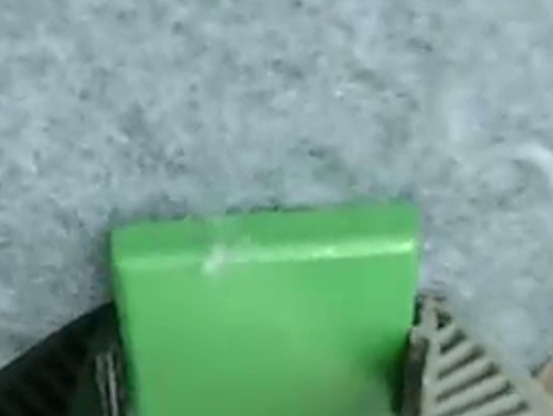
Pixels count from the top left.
[request] How far away does the point at (x=77, y=196) sit from the point where this was shot? Round it.
[reply] roughly 11 cm
[request] How far do you reckon the point at (x=77, y=196) is from the point at (x=372, y=7)? Round it.
[reply] roughly 4 cm
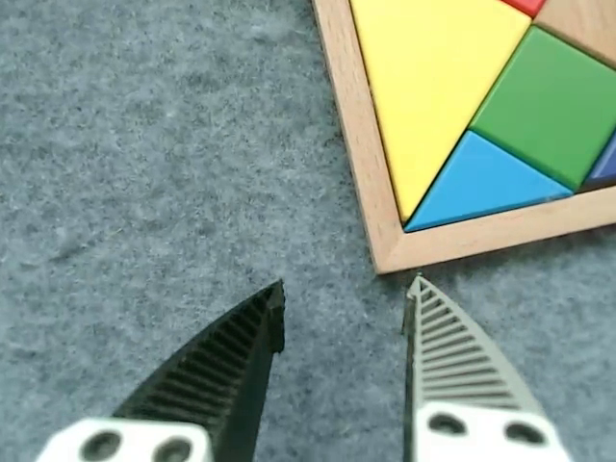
[request] How far away does the point at (x=168, y=447) sit from the point where this was shot? Round it.
[reply] roughly 7 cm
[request] How far do you reckon the point at (x=597, y=286) is from the point at (x=297, y=89)? Round it.
[reply] roughly 11 cm
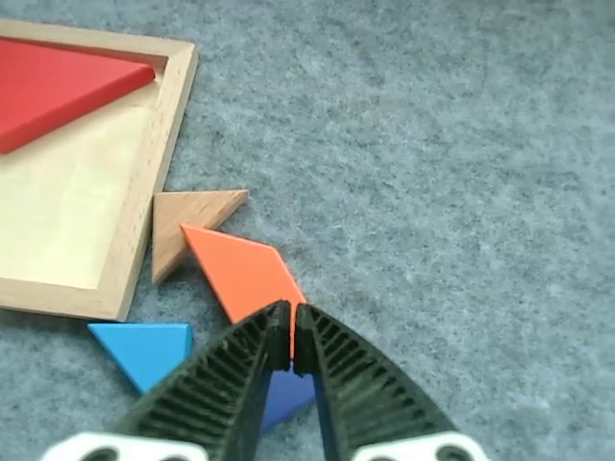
[request] How far away does the point at (x=138, y=16) sit from the point where this was shot? Round it.
[reply] roughly 21 cm
[request] How far do you reckon the point at (x=581, y=126) is from the point at (x=395, y=55)? Round it.
[reply] roughly 9 cm
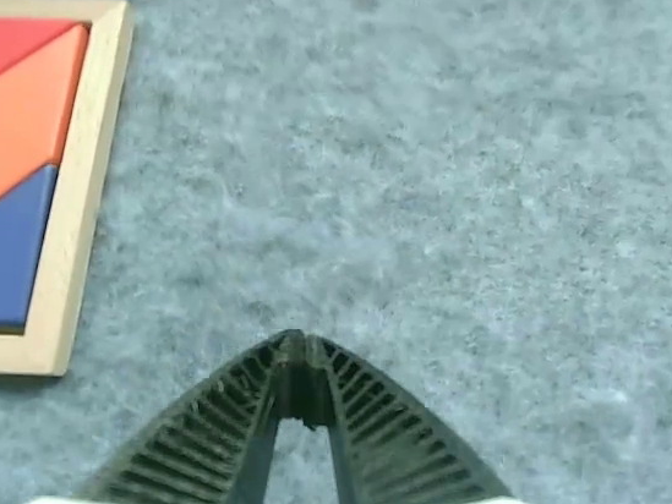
[request] How far away does the point at (x=358, y=140) sit from the point where this was shot? Round it.
[reply] roughly 17 cm
[request] How far do you reckon the point at (x=468, y=371) is from the point at (x=361, y=171)? Round it.
[reply] roughly 7 cm
